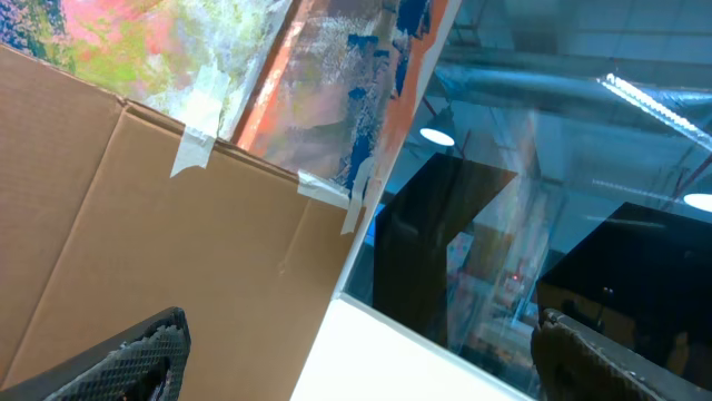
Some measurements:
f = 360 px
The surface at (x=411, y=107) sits 38 inches from the camera.
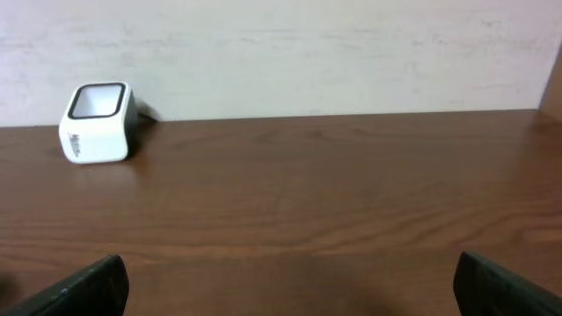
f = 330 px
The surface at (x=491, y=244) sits 12 inches from the camera.
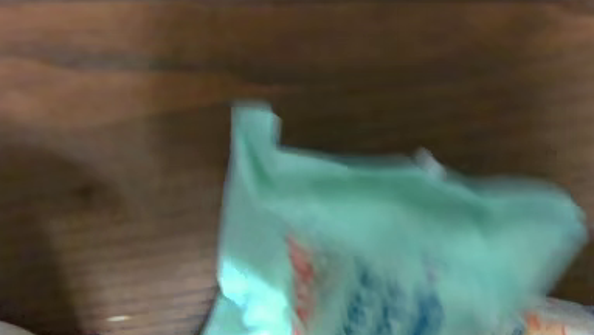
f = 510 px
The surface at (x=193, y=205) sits 5 inches from the camera.
